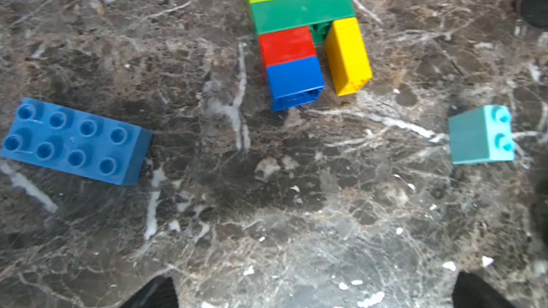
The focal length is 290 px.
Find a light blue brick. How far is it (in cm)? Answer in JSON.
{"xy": [480, 137], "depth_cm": 18.1}
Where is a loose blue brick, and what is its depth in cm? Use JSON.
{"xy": [76, 141], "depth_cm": 15.8}
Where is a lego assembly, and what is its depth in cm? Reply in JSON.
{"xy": [298, 12], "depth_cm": 17.7}
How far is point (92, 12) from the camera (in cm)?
19.1
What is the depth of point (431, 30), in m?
0.227
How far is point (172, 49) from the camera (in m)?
0.195
